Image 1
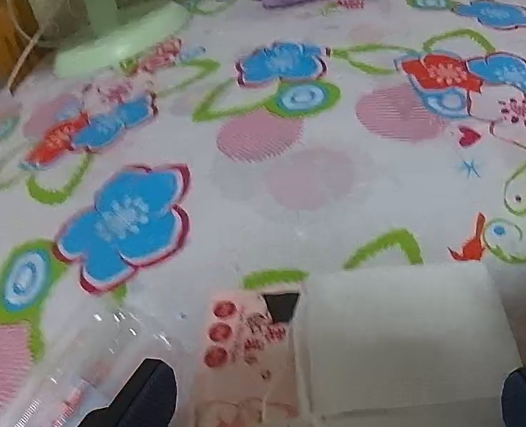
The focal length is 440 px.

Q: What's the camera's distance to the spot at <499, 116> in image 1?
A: Roughly 22.9 cm.
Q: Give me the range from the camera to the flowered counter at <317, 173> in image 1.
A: The depth is 22.3 cm.
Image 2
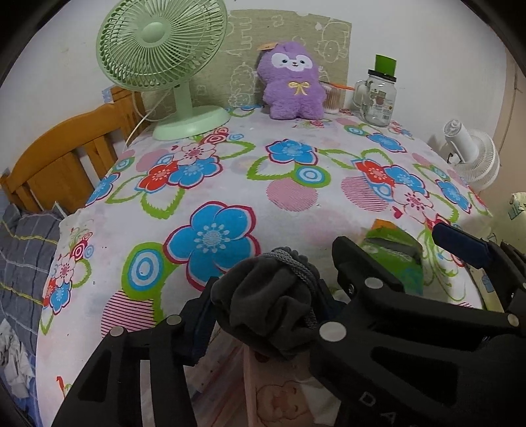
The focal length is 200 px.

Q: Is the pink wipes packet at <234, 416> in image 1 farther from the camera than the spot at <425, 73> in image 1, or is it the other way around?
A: It would be the spot at <425, 73> in image 1.
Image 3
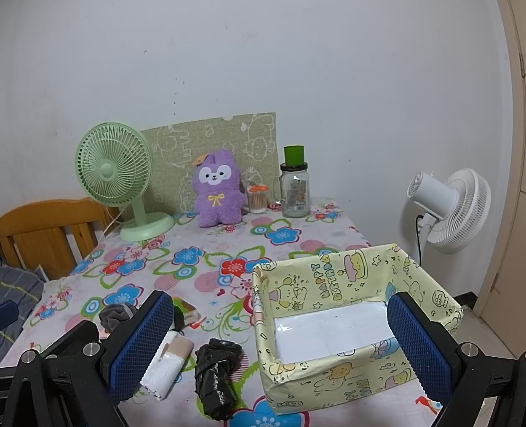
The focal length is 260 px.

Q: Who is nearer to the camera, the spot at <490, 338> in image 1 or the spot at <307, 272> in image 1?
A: Going with the spot at <490, 338> in image 1.
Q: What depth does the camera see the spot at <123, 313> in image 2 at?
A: Approximately 12.1 cm.
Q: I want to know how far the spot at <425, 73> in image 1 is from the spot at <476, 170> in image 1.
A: Best guess: 10.8 cm.
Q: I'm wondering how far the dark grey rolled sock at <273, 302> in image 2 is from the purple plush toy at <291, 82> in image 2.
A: Looks like 41.0 cm.
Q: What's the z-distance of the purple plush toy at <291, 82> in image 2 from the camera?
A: I'd say 32.5 cm.
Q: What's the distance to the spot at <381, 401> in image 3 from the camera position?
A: 19.7 cm or so.
